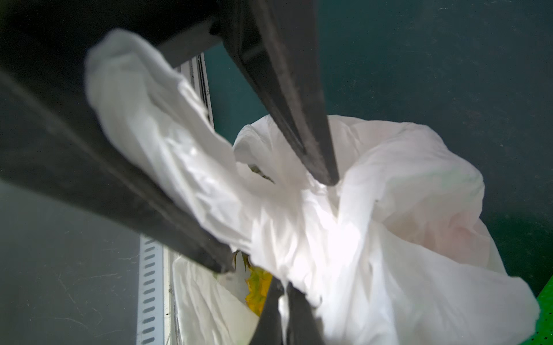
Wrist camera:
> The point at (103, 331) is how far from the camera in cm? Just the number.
27.5
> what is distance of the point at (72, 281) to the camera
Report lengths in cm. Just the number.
31.1
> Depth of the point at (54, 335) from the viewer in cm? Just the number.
28.4
